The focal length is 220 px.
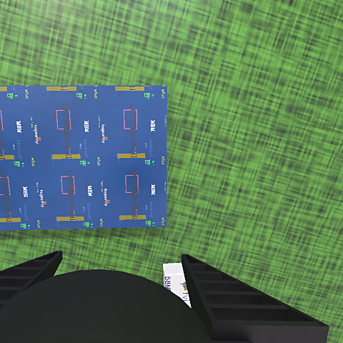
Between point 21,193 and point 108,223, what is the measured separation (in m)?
0.089

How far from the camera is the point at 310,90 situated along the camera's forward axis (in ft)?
0.768

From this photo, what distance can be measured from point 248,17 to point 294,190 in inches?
6.98

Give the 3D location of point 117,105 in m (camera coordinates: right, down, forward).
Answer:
(-0.051, -0.061, 0.199)

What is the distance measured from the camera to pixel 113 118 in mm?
201

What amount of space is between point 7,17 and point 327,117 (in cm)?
32.0

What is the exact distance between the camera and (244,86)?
224mm

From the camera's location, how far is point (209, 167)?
0.232 metres

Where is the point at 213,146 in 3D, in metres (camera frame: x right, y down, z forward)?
(0.042, -0.025, 0.230)

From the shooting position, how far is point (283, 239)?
0.842ft

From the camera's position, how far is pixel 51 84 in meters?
0.198

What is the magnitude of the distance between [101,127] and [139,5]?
0.116m

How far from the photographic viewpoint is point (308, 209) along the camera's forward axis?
0.255 metres

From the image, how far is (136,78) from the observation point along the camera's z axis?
0.209 m

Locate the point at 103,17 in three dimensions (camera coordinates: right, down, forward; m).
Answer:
(-0.062, -0.141, 0.196)

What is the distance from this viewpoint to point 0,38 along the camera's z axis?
186 millimetres
